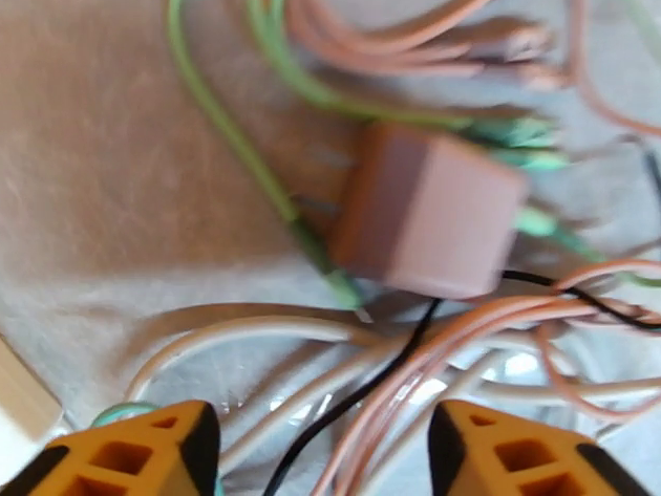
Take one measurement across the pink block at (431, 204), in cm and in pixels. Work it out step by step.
Actual span ≈ 4.2 cm
Edges: (403, 290), (454, 136)
Span in pixels = √((454 − 403)² + (290 − 136)²) = 162 px
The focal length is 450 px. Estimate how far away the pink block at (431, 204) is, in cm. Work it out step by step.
Depth = focal length × actual span ÷ span in pixels = 450 × 4.2 ÷ 162 = 11.7 cm
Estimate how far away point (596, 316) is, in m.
0.144
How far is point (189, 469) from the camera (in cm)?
6.8
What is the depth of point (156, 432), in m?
0.070
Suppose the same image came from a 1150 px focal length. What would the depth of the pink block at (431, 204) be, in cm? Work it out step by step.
Depth = focal length × actual span ÷ span in pixels = 1150 × 4.2 ÷ 162 = 29.8 cm
